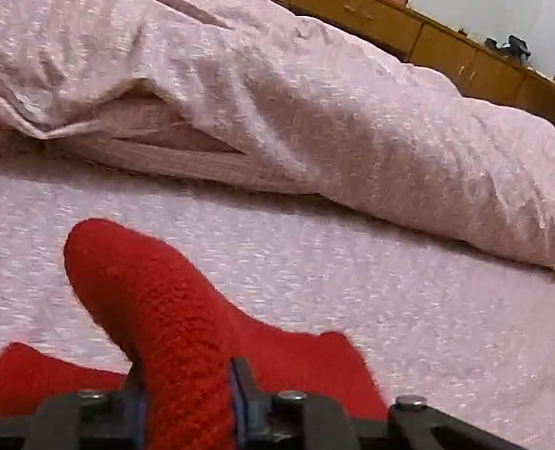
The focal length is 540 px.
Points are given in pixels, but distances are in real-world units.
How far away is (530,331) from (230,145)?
1.415ft

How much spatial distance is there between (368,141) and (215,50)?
0.203 meters

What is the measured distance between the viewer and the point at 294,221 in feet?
2.037

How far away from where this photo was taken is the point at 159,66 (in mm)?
512

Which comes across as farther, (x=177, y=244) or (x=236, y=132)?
(x=236, y=132)

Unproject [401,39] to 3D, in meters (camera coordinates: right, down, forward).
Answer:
(0.581, -0.840, 2.341)

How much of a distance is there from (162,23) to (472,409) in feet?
1.638

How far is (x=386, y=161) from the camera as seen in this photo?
63.9cm

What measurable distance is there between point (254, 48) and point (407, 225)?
0.305 metres

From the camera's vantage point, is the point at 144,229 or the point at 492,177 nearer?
the point at 144,229

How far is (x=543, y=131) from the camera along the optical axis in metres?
0.926

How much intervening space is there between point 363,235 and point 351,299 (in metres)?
0.151

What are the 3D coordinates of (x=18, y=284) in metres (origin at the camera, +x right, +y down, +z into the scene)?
(-0.189, 0.044, 0.365)

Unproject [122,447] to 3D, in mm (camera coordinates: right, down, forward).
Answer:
(-27, 40, 89)

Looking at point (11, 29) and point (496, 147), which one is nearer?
point (11, 29)

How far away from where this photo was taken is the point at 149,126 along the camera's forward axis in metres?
0.531

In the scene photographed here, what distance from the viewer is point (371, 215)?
0.698 meters

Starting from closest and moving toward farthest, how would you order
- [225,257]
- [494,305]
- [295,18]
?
1. [225,257]
2. [494,305]
3. [295,18]

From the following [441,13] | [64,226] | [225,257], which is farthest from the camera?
[441,13]

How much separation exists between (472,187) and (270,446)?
65.9 cm

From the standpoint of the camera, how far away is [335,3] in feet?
7.372

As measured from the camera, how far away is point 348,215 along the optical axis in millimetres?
692

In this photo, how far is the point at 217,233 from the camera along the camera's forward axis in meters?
0.534
